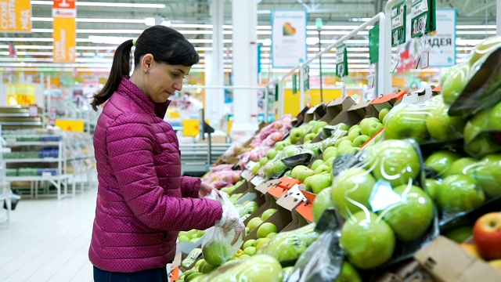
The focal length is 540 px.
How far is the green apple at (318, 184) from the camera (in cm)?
221.5
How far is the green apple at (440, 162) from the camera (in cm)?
130.9
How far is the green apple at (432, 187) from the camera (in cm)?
123.3
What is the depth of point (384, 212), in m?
1.187
